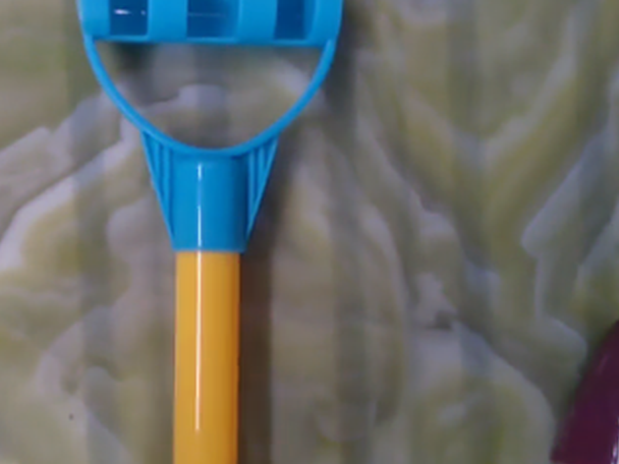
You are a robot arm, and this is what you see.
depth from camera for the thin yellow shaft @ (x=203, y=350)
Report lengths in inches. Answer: 10.1 inches.
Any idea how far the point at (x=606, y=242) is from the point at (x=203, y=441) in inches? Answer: 5.7 inches.
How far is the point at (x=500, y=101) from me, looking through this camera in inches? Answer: 11.5 inches.
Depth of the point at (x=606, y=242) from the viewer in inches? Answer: 11.7 inches.
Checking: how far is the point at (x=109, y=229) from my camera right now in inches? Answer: 10.8 inches.
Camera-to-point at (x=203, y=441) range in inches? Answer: 10.1 inches.
